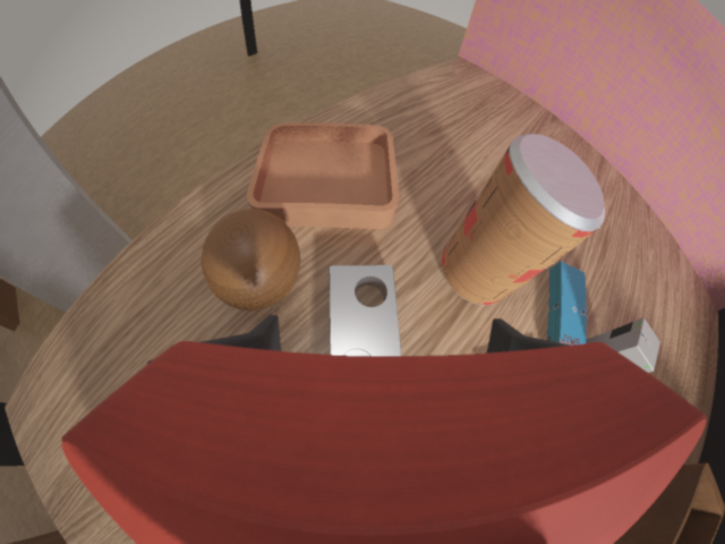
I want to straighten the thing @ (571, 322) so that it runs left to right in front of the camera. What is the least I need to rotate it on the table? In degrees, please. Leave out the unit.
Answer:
72
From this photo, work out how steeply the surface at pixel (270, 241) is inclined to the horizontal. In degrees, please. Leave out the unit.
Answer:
36
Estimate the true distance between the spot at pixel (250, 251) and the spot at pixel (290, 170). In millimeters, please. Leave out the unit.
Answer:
130
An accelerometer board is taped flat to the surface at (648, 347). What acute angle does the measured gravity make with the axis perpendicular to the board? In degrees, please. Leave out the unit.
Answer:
0
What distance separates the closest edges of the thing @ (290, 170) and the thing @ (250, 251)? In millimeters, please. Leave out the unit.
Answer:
15
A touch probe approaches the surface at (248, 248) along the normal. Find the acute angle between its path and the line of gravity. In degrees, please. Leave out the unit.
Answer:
22
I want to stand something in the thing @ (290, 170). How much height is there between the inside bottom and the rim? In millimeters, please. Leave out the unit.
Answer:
20
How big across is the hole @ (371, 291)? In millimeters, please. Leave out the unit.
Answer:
23
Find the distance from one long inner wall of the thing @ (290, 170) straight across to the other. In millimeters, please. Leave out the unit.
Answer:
97
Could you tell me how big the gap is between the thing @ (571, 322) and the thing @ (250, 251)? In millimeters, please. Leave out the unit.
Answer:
206
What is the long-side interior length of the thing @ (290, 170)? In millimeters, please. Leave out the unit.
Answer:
111
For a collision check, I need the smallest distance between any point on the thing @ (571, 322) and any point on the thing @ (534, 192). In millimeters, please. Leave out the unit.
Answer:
46
